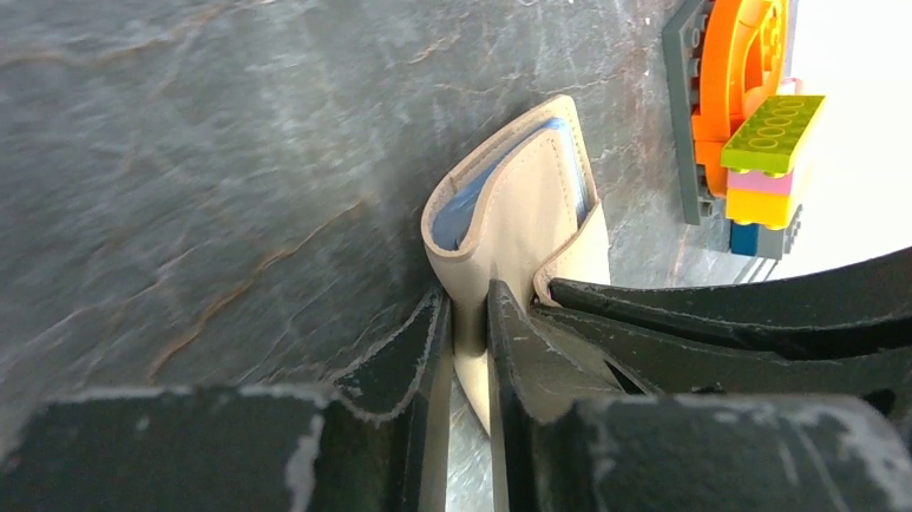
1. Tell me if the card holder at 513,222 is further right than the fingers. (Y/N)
Y
